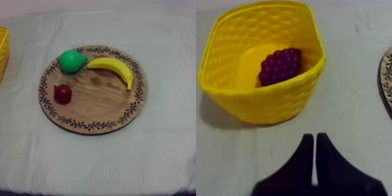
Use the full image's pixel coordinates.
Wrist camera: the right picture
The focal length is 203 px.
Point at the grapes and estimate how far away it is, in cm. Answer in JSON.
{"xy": [280, 65], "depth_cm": 35.0}
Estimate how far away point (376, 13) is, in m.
0.531
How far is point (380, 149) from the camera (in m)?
0.312
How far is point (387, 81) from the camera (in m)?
0.380
